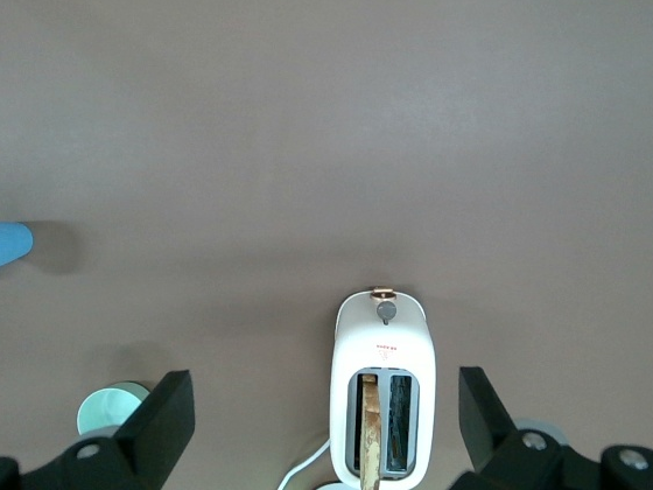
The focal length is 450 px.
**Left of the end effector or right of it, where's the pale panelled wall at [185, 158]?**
No pale panelled wall in view, so I can't say.

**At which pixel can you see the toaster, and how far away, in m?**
[383, 398], 0.563 meters

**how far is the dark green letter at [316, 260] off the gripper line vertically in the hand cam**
There isn't a dark green letter in this view.

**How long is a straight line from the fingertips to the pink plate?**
I can't find the pink plate in this picture.

